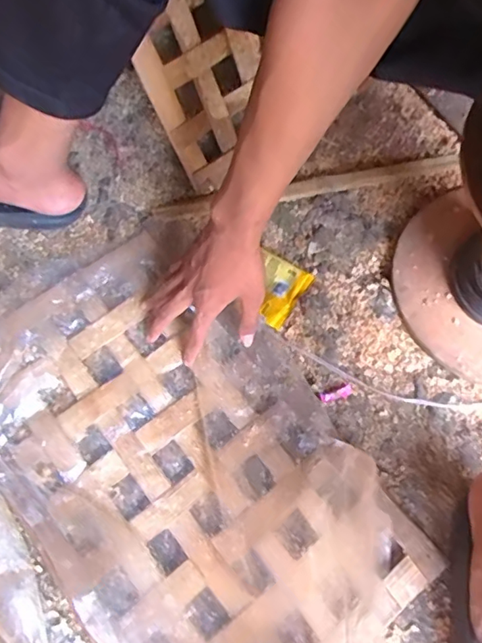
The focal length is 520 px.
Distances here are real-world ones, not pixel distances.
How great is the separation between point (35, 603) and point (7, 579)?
1.49 inches

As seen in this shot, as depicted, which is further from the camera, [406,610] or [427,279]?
[427,279]

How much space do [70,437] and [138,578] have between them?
162mm

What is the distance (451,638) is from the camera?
0.518m

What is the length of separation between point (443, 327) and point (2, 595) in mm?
564

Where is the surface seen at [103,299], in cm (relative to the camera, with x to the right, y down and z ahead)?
(-16.8, -2.7, 63.2)

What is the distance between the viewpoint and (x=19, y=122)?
0.543 meters

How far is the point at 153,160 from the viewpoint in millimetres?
726

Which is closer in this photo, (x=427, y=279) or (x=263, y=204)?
(x=263, y=204)

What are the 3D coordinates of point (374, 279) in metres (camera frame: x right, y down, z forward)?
(0.175, -0.054, 0.681)

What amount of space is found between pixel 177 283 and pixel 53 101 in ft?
0.693

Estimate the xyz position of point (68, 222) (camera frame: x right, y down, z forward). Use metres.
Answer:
(-0.225, -0.129, 0.682)

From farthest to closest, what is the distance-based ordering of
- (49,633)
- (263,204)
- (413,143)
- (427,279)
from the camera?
1. (413,143)
2. (427,279)
3. (49,633)
4. (263,204)

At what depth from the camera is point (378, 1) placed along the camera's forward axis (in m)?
0.310

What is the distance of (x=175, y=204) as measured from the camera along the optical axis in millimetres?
701

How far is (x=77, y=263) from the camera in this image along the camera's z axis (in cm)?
64.0

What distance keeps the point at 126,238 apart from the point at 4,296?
16.4 cm

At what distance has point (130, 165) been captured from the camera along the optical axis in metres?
0.720

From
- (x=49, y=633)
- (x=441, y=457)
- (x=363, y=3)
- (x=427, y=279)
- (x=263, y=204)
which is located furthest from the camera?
(x=427, y=279)

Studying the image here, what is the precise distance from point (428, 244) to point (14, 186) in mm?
519

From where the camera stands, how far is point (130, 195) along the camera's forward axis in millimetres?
703

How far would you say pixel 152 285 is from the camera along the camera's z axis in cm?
63.4

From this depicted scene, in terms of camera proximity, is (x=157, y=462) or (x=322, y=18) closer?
(x=322, y=18)
